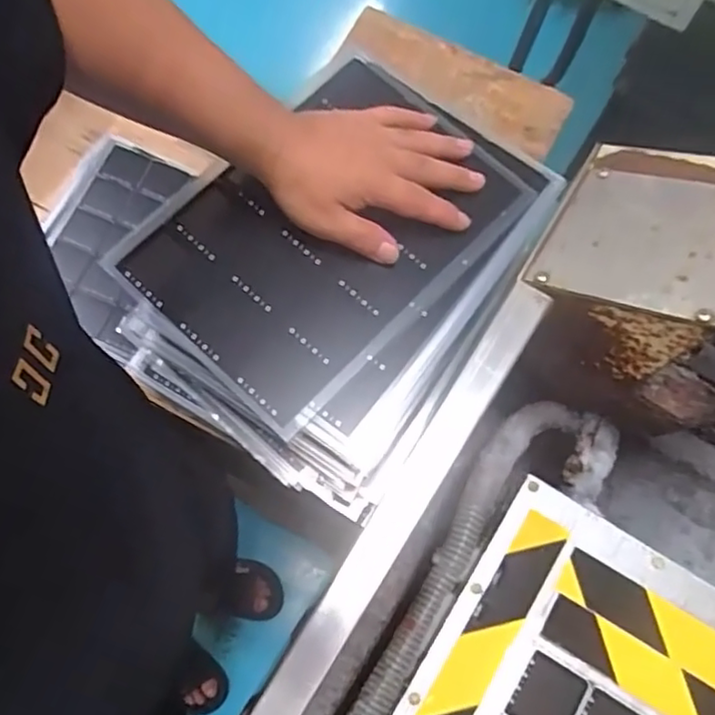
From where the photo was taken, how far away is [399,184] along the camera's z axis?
1.557 ft

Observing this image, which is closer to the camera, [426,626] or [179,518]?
[179,518]

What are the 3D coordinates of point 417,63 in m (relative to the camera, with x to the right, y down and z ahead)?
(0.062, -0.308, 0.723)

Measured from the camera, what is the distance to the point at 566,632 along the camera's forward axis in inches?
19.43

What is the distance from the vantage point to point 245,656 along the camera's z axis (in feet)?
3.893

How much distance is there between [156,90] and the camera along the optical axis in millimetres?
429

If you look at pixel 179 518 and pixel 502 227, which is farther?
pixel 502 227

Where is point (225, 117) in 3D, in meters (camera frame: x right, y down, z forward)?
(-0.089, -0.157, 0.442)

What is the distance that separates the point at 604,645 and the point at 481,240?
0.332m

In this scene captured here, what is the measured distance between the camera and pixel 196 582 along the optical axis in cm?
45.3

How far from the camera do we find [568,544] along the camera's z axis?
514mm

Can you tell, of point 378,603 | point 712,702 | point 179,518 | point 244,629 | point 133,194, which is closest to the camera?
point 179,518

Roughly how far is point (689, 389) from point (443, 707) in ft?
1.020

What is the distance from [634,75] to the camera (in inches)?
46.72

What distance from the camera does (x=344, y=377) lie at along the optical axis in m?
0.454

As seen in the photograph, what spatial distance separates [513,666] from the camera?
1.572ft

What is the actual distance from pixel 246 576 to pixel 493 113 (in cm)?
93.0

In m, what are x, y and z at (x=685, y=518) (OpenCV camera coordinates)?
(0.374, 0.187, 0.729)

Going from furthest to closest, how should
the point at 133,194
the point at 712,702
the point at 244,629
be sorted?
the point at 244,629 → the point at 133,194 → the point at 712,702

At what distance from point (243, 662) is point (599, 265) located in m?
1.060

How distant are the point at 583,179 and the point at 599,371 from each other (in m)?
0.143

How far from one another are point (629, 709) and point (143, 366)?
0.477 m

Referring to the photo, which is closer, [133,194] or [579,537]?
[579,537]
